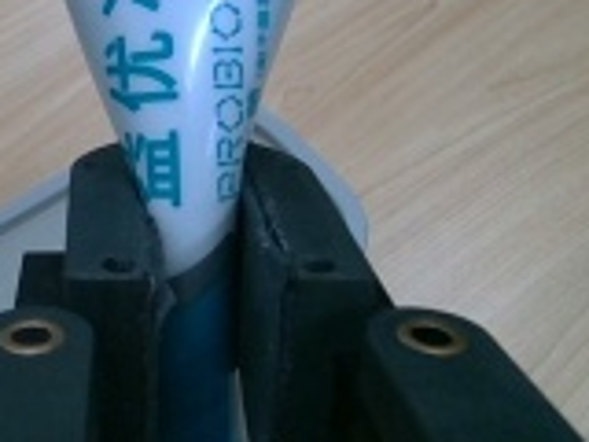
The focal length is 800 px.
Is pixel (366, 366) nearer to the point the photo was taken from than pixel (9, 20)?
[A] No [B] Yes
[B]
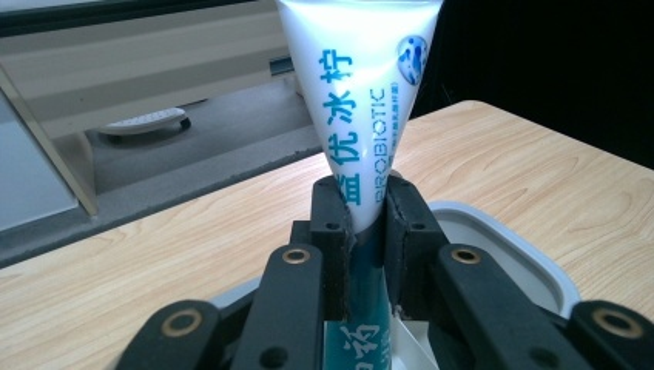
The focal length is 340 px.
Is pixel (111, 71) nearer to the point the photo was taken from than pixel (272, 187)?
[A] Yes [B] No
[B]
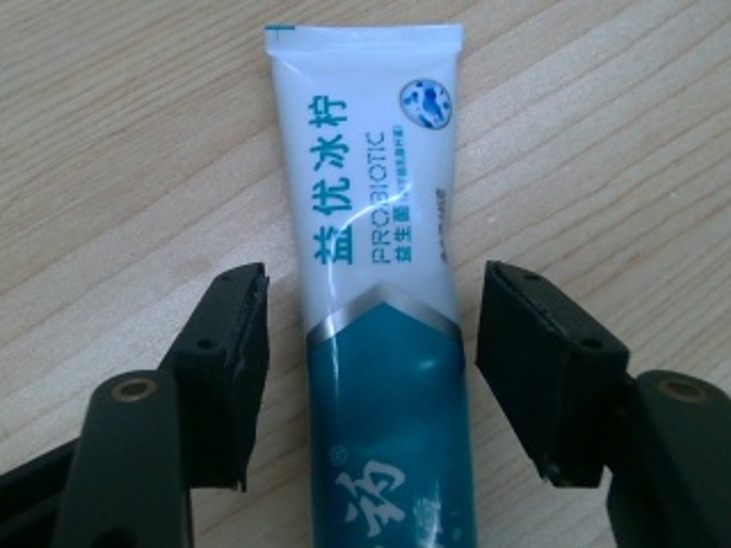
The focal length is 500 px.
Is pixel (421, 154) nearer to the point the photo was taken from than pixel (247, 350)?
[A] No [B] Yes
[A]
